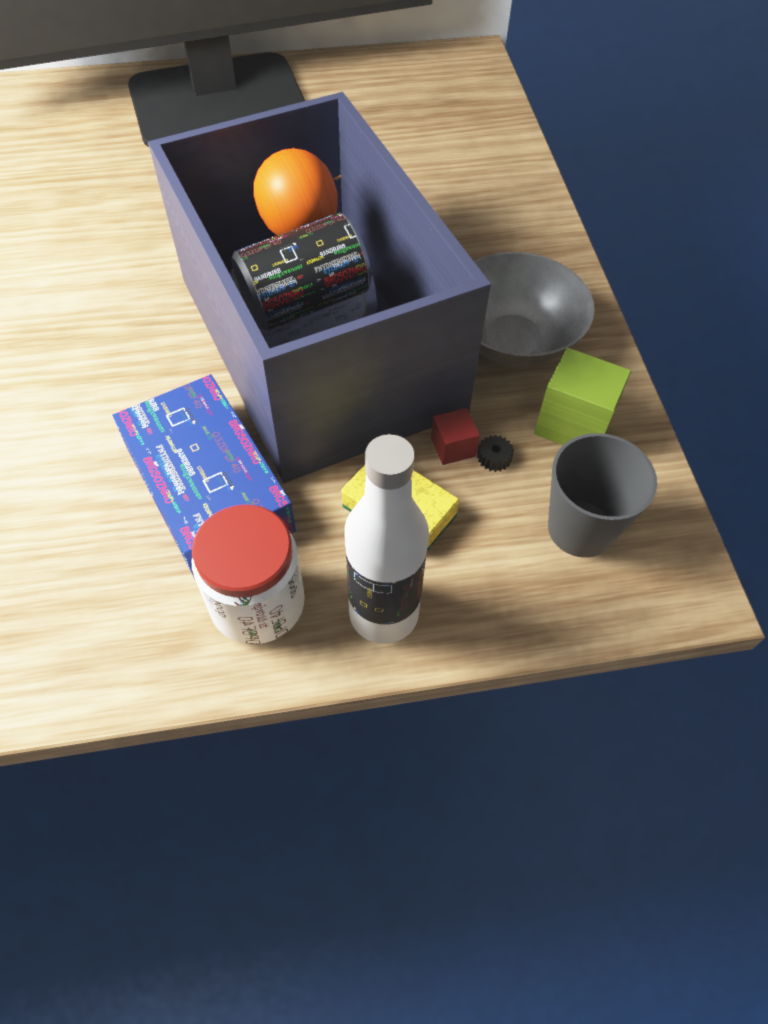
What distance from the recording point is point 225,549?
0.601 meters

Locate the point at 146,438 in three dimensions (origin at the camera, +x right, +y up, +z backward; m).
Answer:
(-0.213, 0.066, -0.718)

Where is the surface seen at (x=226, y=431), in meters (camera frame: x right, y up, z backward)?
(-0.143, 0.073, -0.724)

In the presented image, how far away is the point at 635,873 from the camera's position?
1308mm

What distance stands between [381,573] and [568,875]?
0.972 m

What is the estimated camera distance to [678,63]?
100.83 inches

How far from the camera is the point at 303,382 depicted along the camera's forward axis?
2.138ft

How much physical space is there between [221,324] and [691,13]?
2.770m

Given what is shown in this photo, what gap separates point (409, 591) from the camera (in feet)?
1.969

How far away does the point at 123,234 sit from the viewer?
93.4cm

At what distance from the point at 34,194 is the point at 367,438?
557 millimetres

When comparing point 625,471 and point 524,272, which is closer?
point 625,471

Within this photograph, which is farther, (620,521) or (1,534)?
(1,534)

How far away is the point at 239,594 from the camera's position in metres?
0.591

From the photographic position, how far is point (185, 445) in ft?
2.346

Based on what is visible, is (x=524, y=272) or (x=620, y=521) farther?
(x=524, y=272)

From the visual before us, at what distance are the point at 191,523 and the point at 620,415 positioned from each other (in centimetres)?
43.4
